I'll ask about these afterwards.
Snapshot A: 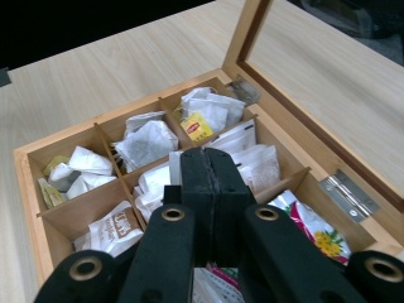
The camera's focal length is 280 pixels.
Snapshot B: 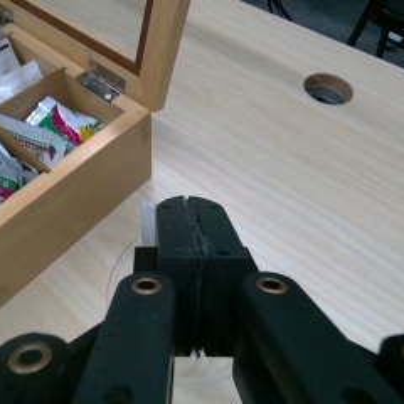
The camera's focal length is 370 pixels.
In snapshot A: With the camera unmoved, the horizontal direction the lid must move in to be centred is left.
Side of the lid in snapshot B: left.
